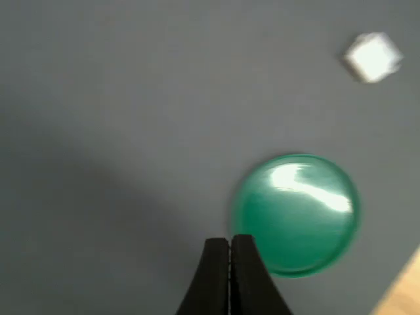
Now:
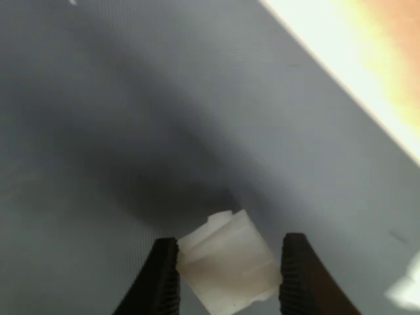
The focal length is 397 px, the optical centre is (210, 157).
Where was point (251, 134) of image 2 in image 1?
[390, 8]
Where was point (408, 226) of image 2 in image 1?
out of view
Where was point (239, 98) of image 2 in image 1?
out of view
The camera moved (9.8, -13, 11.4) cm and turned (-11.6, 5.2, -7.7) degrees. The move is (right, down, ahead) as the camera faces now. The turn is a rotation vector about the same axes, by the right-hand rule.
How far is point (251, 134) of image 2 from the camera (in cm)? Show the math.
Same point in image 1: (390, 8)
Lens distortion: small
With the camera's turn undone = (390, 8) rotated by (11.6, -5.2, 7.7) degrees = (388, -58)
Shift in y = -58 − 134 = -192 px
Pixels from centre = -58 − 157 = -215 px
Depth = (focal length × move down − pixels from centre × move ahead) ÷ shift = (397 × (-13) − (-215) × 11.4) ÷ (-192) = (-5161 − (-2451)) ÷ (-192) = -2710 ÷ (-192) = 14.1 cm
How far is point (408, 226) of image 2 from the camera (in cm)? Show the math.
Same point in image 1: out of view, so can't triangulate
Estimated depth ≈ 15.9 cm
